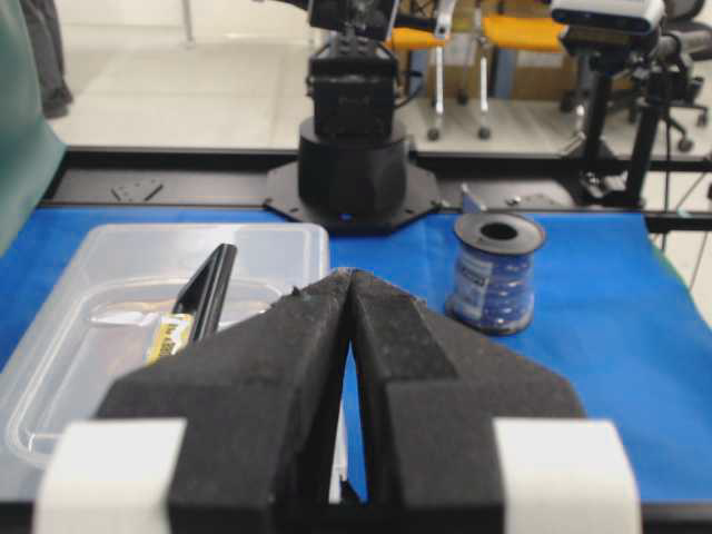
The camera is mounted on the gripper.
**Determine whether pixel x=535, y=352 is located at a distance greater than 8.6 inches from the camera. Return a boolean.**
False

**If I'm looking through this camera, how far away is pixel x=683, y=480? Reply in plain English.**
Approximately 3.5 inches.

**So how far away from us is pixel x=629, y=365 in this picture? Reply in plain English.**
The camera is 3.9 inches from pixel x=629, y=365.

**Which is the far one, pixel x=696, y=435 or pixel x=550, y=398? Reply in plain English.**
It would be pixel x=696, y=435.

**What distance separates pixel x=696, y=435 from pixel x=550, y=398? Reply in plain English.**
I get 1.5 inches.

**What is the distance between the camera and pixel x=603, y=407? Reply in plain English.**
That's 4.1 inches.

